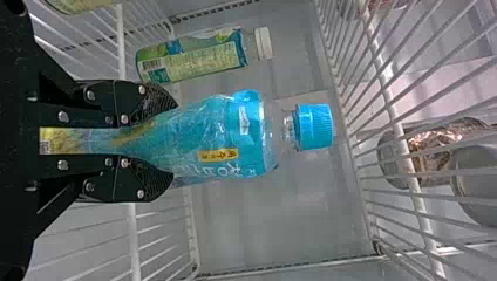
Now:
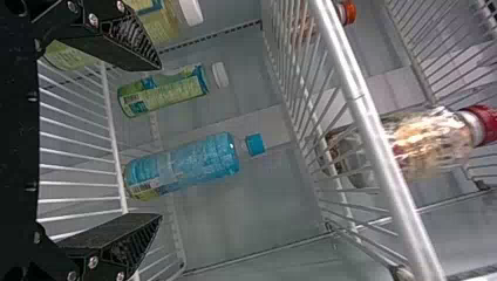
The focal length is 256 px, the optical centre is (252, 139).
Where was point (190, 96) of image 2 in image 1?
[223, 68]
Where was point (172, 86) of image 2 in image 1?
[203, 52]
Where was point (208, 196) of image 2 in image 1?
[231, 190]
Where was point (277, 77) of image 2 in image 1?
[328, 57]
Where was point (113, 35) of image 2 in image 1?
out of view
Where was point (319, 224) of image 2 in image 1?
[365, 242]
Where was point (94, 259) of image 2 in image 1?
on the gripper
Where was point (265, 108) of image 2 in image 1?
[309, 93]
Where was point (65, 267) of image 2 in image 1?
on the gripper
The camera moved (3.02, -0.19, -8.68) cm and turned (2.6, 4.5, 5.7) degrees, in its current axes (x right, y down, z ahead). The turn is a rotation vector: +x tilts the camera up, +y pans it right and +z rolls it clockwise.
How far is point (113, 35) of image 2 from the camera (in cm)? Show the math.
Same point in image 1: out of view, so can't triangulate
Estimated depth ≈ 13.2 cm
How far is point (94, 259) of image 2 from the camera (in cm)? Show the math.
Same point in image 1: it moves with the camera, so can't triangulate
Estimated depth ≈ 10.3 cm
